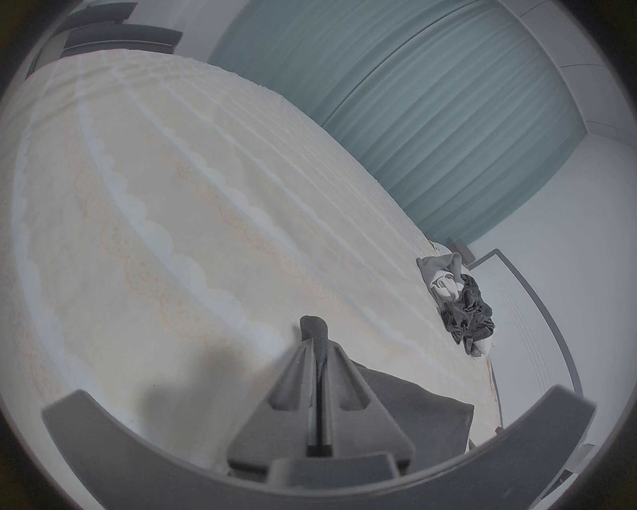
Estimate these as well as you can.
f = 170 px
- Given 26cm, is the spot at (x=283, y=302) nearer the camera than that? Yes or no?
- yes
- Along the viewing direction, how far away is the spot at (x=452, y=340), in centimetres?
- 33.2cm
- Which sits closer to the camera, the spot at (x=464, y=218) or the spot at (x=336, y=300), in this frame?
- the spot at (x=336, y=300)
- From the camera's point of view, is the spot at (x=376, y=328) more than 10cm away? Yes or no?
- yes
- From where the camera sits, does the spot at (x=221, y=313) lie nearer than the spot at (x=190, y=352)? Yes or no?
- no
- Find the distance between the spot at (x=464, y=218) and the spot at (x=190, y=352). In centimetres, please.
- 186.3cm
